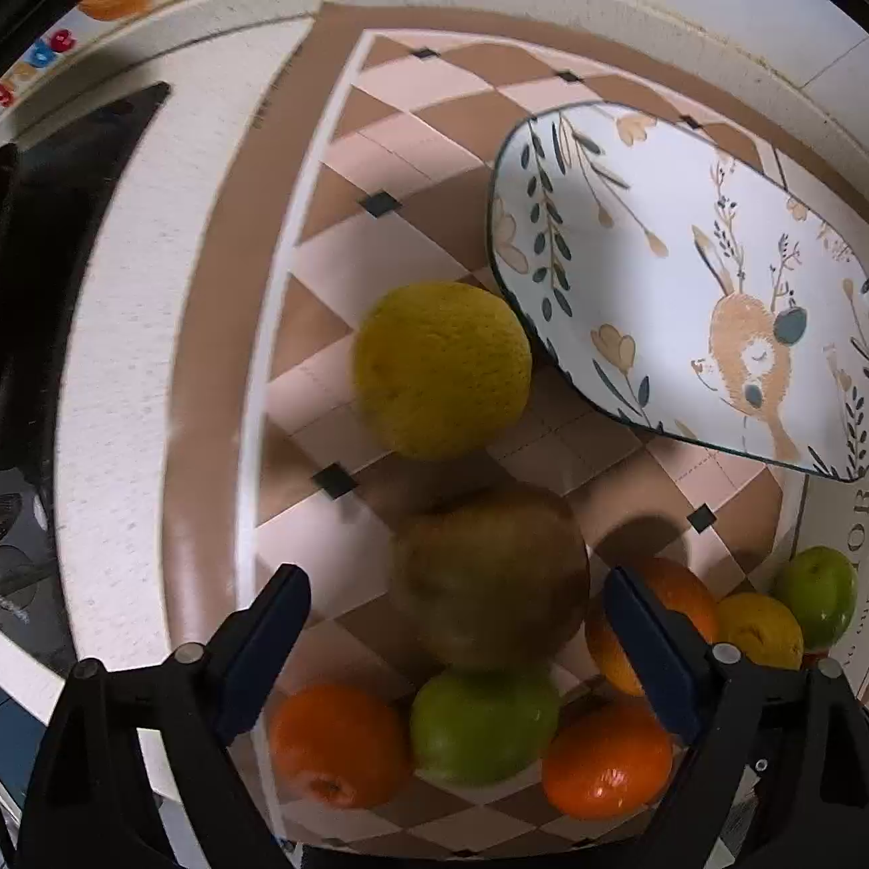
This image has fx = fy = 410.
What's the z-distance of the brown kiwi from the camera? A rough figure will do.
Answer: 11 cm
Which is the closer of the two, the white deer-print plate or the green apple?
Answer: the green apple
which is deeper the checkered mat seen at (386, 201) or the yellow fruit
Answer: the checkered mat
